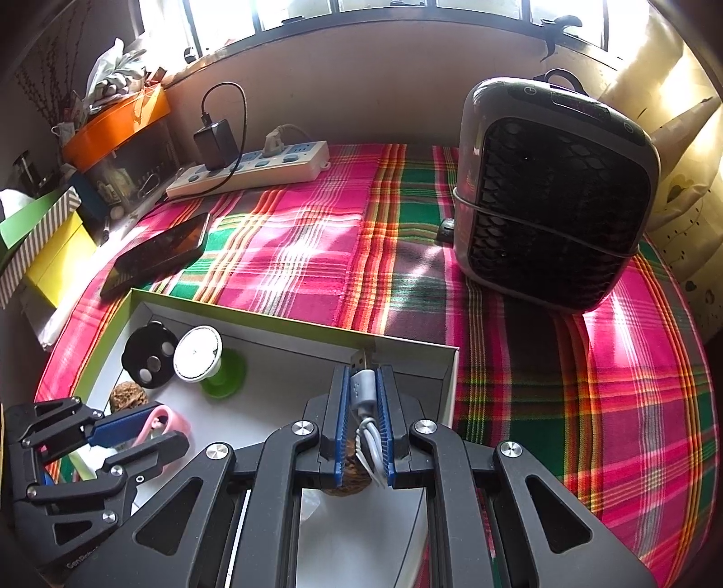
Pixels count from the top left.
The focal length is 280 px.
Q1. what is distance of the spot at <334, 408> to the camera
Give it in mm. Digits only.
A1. 89

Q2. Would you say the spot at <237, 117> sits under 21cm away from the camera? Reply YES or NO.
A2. NO.

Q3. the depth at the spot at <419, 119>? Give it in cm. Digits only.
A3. 34

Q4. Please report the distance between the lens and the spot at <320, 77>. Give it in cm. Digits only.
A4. 32

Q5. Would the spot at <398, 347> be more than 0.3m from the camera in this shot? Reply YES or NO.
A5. NO.

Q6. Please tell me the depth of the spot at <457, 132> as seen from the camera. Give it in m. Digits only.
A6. 0.34

